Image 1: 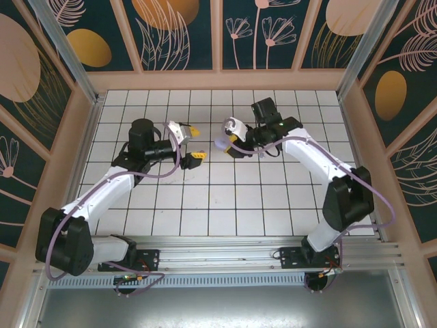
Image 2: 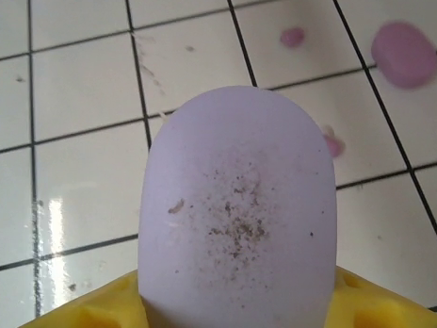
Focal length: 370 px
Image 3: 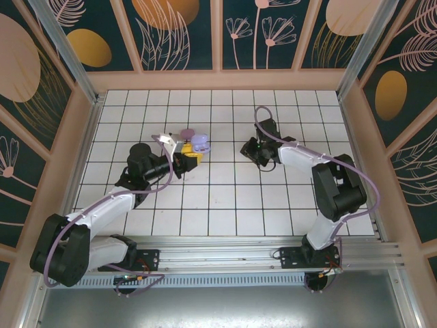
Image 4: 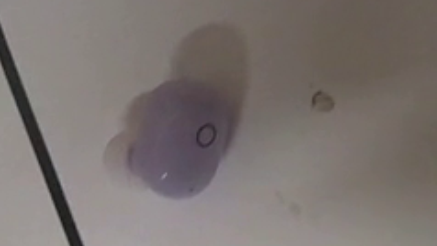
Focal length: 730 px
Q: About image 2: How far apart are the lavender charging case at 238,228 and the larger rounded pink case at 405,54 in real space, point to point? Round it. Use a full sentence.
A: The segment joining the lavender charging case at 238,228 and the larger rounded pink case at 405,54 has a length of 0.29 m.
